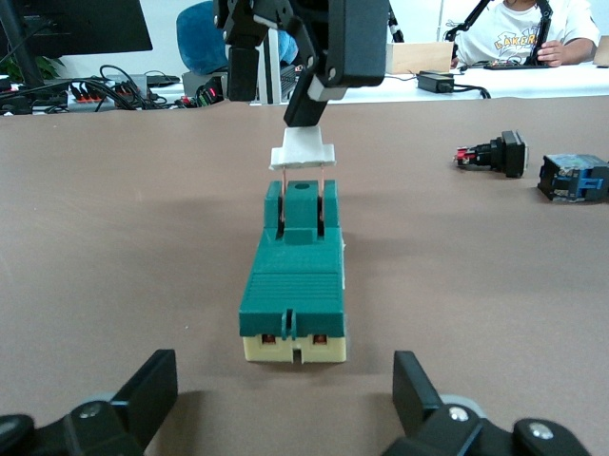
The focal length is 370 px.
Prompt: How far does the spot at pixel <135, 361> lie from the point of view of this shot (m)?
Response: 0.165 metres

Prompt: Assess if the spot at pixel <332, 359> is at a larger distance from the camera than the spot at pixel <395, 167>. True or false?
Response: False

Prompt: Identify the one closer to the camera: the spot at pixel <415, 107> or the spot at pixel <349, 377>.
Response: The spot at pixel <349, 377>

